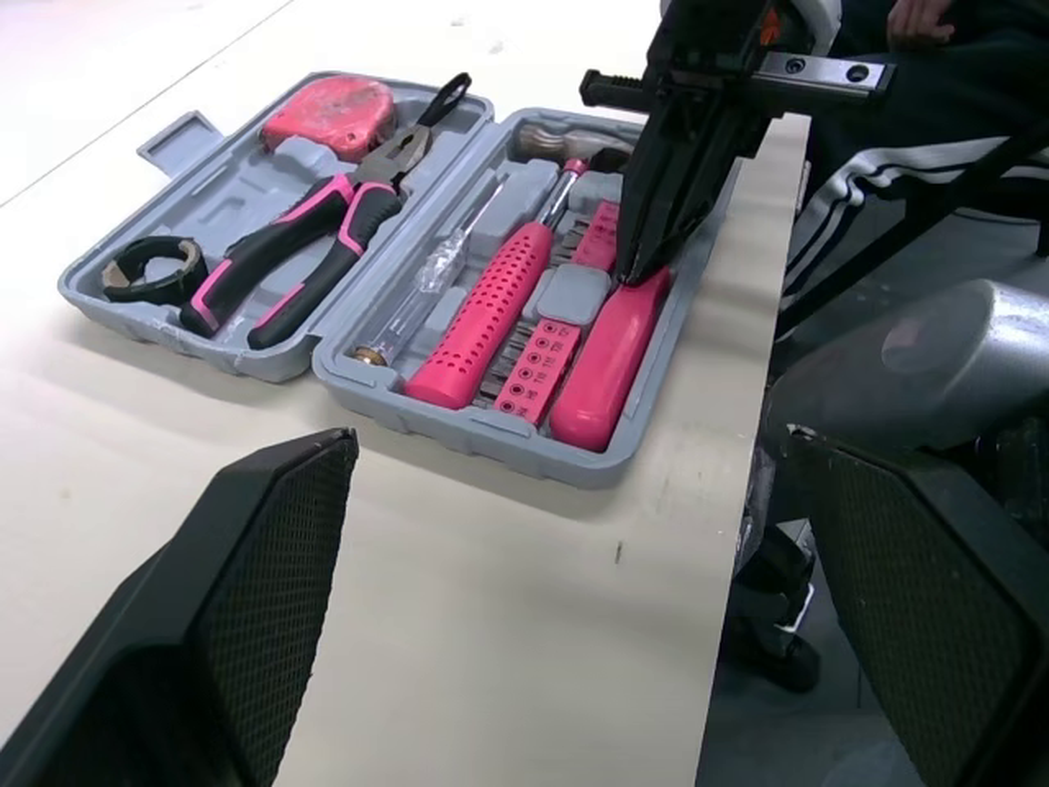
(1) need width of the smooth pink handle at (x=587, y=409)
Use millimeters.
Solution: 20 millimeters
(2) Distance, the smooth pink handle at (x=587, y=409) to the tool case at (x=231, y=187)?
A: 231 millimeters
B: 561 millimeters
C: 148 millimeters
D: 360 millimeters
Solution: A
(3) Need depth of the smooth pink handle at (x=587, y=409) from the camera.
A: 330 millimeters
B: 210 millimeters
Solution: B
